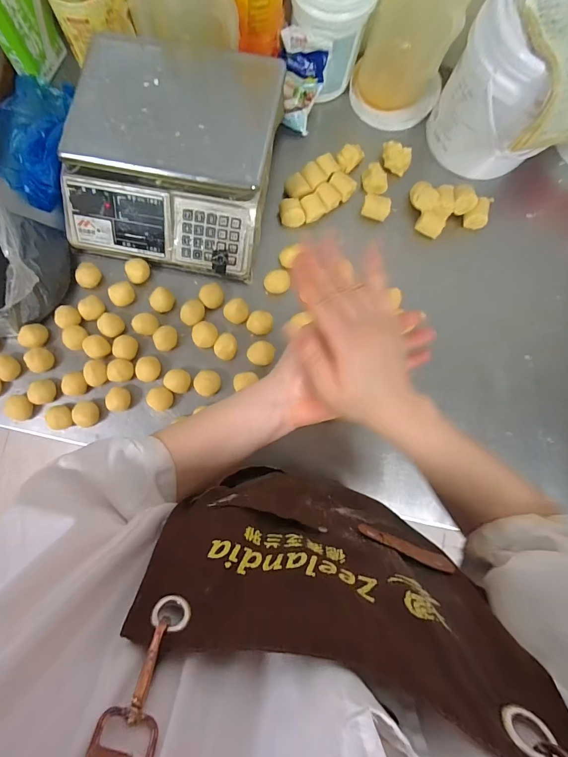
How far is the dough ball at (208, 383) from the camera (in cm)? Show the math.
Endpoints: (192, 383), (221, 383)
Actual size ≈ 4.9 cm
Apparent size = 221 - 192 = 29 px
Focal length ≈ 340 px
Depth = focal length * actual size / apparent size = 340 * 4.9 / 29 = 57.4 cm
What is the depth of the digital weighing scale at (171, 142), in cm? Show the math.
Endpoints: (185, 45), (147, 260)
Actual size ≈ 35.8 cm
Apparent size = sqrt((185 - 147)^2 + (260 - 45)^2) = 218 px
Depth = focal length * actual size / apparent size = 340 * 35.8 / 218 = 55.8 cm
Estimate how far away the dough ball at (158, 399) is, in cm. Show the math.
Endpoints: (145, 398), (174, 398)
Actual size ≈ 4.9 cm
Apparent size = 174 - 145 = 29 px
Depth = focal length * actual size / apparent size = 340 * 4.9 / 29 = 57.4 cm
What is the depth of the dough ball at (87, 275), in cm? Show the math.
Endpoints: (74, 275), (102, 276)
Actual size ≈ 5.0 cm
Apparent size = sqrt((102 - 74)^2 + (276 - 275)^2) = 28 px
Depth = focal length * actual size / apparent size = 340 * 5.0 / 28 = 60.7 cm
